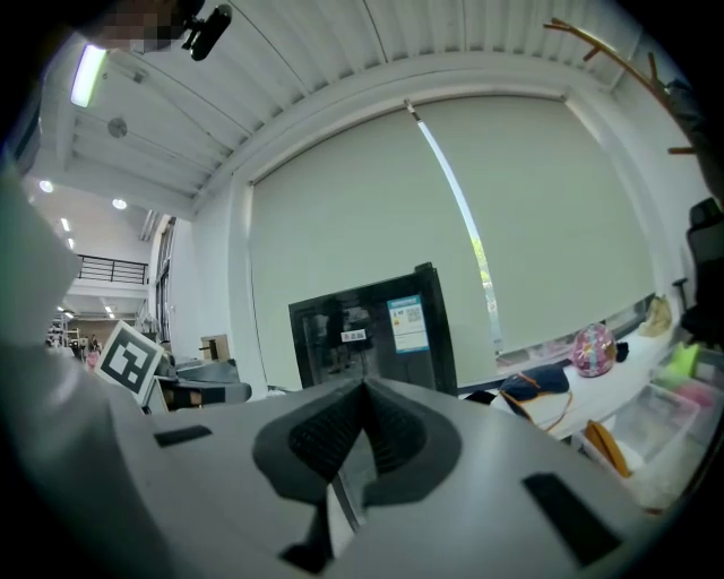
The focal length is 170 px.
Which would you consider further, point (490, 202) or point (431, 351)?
point (490, 202)

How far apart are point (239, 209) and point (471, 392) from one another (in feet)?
7.865

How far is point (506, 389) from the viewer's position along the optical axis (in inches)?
26.82

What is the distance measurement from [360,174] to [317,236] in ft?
1.795

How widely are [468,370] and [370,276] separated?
30.77 inches

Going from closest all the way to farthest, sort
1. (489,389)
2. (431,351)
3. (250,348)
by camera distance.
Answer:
(431,351), (489,389), (250,348)

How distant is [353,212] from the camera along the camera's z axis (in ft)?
3.536

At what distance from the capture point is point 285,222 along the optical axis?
1.282 metres

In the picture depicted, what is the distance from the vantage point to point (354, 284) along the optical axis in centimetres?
104.9

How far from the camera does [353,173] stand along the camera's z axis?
1095mm

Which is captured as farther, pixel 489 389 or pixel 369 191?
pixel 369 191

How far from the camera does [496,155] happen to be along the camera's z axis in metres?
0.763

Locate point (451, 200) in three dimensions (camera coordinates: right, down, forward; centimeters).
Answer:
(52.0, -54.7, 87.1)

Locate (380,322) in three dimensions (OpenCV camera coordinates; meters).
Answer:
(0.035, 0.062, 0.352)

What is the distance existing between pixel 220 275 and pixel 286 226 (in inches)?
30.09

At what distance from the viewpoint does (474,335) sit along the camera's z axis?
31.94 inches

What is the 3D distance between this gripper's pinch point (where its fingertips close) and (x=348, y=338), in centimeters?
27.5

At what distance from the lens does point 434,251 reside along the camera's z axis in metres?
0.900

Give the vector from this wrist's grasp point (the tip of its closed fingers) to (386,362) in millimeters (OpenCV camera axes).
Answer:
(54, 93, 236)

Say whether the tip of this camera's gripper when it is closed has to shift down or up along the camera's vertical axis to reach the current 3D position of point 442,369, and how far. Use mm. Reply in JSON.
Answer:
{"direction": "down", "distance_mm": 96}

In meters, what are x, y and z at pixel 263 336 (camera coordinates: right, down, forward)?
(-0.866, 0.372, 1.320)

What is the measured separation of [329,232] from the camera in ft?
3.702

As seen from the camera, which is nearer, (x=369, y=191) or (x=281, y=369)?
(x=369, y=191)

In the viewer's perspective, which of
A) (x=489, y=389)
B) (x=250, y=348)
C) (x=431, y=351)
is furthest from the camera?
(x=250, y=348)

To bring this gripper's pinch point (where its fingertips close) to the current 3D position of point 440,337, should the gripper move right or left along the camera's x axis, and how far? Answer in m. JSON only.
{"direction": "right", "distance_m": 0.155}

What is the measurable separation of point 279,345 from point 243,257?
34.89 inches

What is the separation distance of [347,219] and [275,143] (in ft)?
3.882
